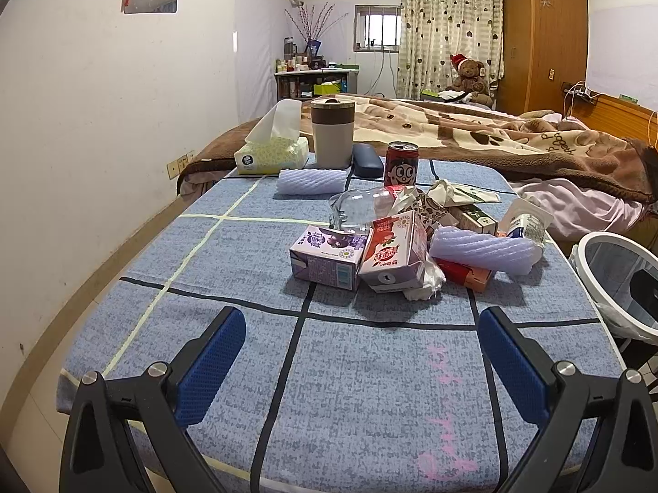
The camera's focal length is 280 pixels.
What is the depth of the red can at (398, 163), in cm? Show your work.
Actual span ≈ 5.0 cm
Edges: (385, 163), (418, 164)
Apparent span = √((418 − 385)² + (164 − 163)²) = 33 px
Depth = focal length × actual span / apparent span = 280 × 5.0 / 33 = 42.4 cm
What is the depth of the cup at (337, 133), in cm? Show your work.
Actual span ≈ 7.7 cm
Edges: (313, 132), (353, 134)
Apparent span = √((353 − 313)² + (134 − 132)²) = 40 px
Depth = focal length × actual span / apparent span = 280 × 7.7 / 40 = 53.9 cm
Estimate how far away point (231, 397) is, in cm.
16.5
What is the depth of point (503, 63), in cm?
214.6
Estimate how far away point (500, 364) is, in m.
0.085
